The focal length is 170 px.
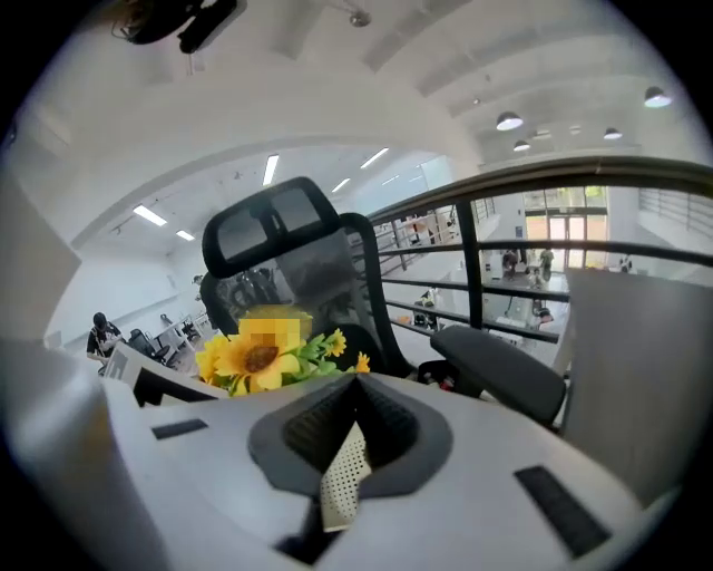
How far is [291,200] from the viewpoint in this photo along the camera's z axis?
38.0 cm

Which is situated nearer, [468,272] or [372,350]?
[372,350]

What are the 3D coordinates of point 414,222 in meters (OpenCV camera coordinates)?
(1.268, -1.443, 3.461)

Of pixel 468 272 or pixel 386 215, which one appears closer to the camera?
pixel 468 272

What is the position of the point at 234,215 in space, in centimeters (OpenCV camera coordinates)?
(-31.6, -18.5, 35.6)

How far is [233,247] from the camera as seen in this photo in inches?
14.55

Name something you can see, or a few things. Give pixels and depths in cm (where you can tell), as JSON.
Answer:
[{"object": "headrest", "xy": [279, 229], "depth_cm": 40.6}, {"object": "sunflowers", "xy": [257, 360]}]

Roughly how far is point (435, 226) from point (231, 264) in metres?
3.583

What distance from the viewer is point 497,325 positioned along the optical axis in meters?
0.592

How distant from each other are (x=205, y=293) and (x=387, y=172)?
535.3 centimetres

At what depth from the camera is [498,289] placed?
548mm

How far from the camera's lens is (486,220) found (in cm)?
413.2

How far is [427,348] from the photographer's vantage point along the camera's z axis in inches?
40.62

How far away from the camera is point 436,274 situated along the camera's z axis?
2745 mm

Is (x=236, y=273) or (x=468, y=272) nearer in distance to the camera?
(x=236, y=273)

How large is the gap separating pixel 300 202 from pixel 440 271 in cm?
295.1

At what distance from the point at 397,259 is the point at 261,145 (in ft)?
7.586

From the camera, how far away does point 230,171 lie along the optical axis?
2.456 meters
